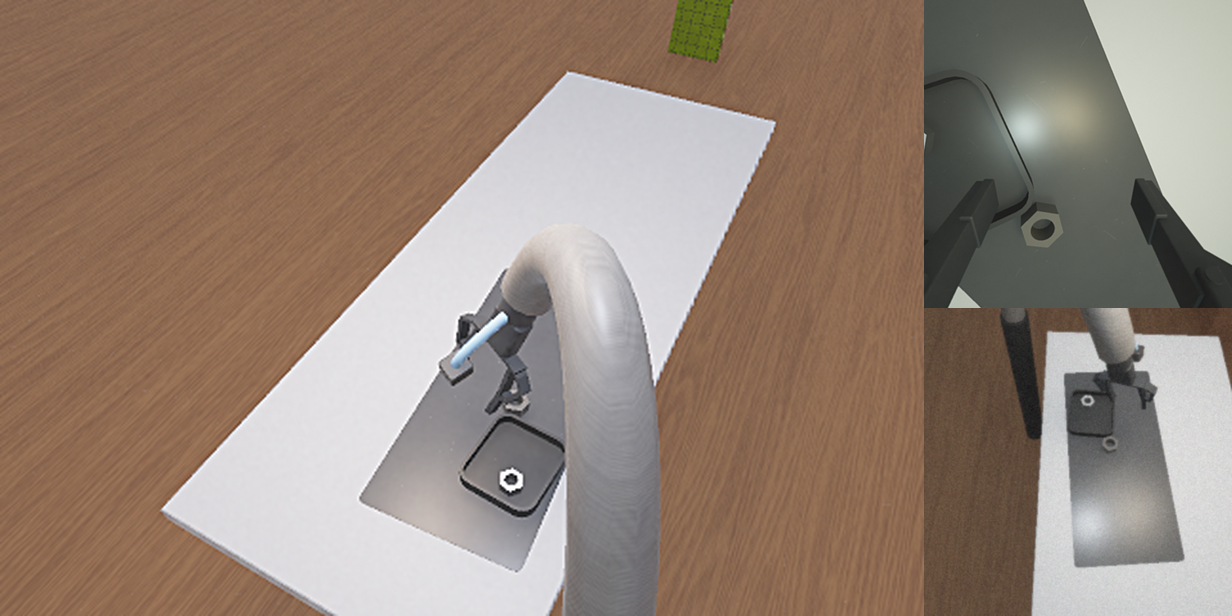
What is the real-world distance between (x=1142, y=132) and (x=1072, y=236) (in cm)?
14.9

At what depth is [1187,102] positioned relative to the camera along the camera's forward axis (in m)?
0.24

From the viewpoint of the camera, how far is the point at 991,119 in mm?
178

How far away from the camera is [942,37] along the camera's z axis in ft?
0.51

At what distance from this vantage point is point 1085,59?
0.19 metres

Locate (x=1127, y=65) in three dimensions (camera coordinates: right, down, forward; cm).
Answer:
(5.2, -9.3, 20.6)

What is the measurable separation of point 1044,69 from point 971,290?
24.6 cm

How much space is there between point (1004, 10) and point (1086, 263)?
285 millimetres

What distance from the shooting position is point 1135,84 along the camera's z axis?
8.40 inches

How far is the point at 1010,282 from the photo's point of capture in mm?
226

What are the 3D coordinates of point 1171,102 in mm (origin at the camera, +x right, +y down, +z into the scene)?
(109, -60, 231)

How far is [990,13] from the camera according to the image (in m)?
0.16

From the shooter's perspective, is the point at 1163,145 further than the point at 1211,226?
No

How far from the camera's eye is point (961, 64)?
0.537ft

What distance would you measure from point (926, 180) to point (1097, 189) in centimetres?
16.9

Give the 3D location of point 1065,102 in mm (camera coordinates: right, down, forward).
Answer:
(-13, -52, 196)

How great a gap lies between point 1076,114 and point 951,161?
126 mm

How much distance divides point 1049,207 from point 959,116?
0.12 m

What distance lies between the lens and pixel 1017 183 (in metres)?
0.20
